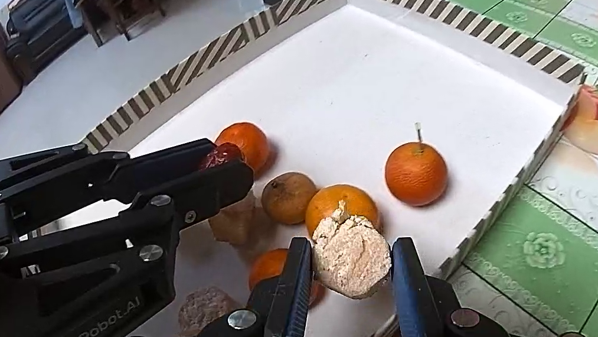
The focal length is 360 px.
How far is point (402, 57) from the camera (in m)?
0.264
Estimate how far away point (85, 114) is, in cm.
193.8
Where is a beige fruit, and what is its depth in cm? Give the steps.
Position in the image: (287, 195)
Endpoints: (276, 222), (297, 172)
Size in the image = √((297 − 276)² + (222 − 172)²) = 54 px
Actual size ≈ 2.7 cm
Distance = focal length × actual size / size in the image = 360 × 2.7 / 54 = 18.0 cm
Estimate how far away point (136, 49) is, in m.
2.420
